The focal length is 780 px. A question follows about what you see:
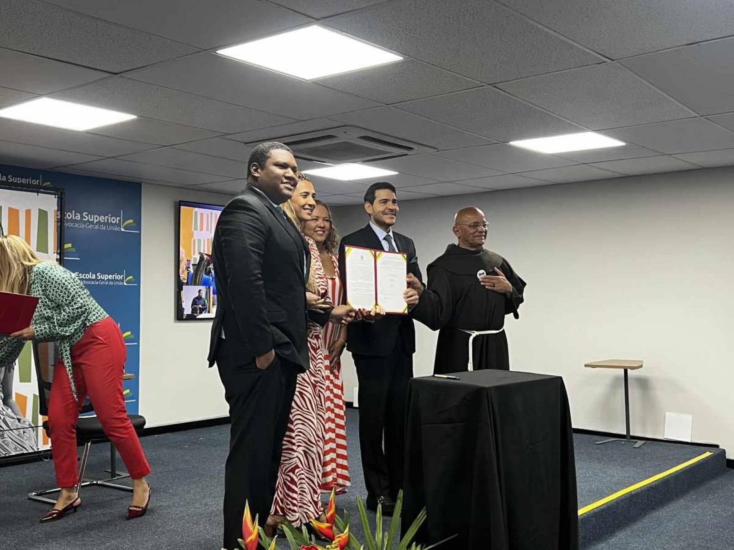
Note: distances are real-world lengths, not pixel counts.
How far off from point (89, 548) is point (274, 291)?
5.63ft

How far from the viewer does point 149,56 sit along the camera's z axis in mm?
3217

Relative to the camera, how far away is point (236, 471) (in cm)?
258

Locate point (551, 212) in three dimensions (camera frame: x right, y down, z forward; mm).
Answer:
(1658, -561, 6984)

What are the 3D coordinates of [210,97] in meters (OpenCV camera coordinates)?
(-0.78, -0.88, 3.86)

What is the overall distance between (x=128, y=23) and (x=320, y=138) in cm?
204

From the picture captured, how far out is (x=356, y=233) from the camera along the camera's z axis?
380 centimetres

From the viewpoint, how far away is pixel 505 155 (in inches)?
216

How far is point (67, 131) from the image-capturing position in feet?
15.1

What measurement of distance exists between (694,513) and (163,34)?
3865 millimetres

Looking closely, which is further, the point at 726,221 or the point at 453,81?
the point at 726,221

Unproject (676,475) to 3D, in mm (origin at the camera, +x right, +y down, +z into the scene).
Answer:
(1954, 1268, 4895)

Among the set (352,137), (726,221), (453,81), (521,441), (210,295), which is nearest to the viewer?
(521,441)

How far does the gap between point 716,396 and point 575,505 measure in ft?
12.8

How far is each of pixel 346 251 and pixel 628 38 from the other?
1.42 meters

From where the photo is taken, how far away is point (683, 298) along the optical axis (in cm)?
619

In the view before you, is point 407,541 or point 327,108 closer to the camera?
point 407,541

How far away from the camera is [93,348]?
3871mm

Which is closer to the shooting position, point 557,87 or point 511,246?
point 557,87

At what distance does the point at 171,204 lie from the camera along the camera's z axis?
22.5 feet

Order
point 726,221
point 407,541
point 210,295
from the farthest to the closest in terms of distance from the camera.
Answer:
1. point 210,295
2. point 726,221
3. point 407,541

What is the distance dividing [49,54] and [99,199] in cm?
323

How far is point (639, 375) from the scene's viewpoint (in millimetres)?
6398
